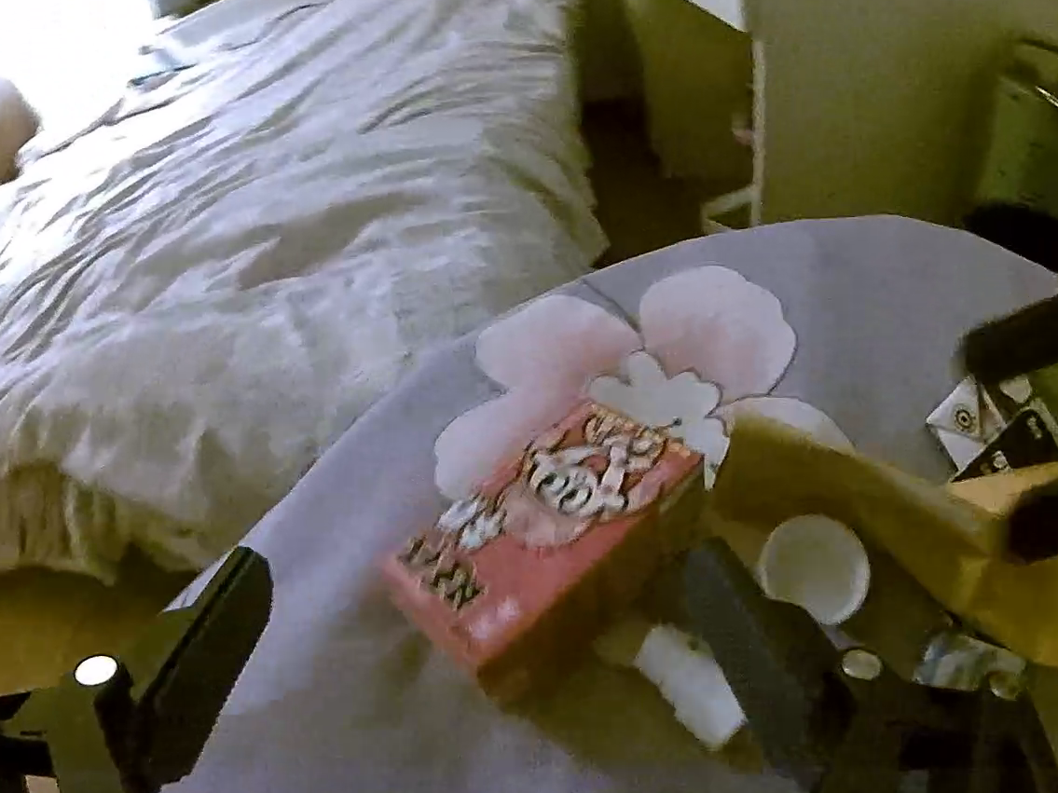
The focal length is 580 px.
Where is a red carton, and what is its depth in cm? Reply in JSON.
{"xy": [556, 542], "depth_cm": 14.3}
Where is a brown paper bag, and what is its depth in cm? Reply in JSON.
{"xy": [945, 534], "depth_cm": 10.9}
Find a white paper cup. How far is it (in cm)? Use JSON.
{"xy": [816, 564], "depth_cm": 14.3}
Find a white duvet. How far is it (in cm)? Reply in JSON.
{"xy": [137, 341], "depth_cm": 43.0}
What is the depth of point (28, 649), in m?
0.775
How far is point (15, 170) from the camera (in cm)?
158.7
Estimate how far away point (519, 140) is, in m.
0.608
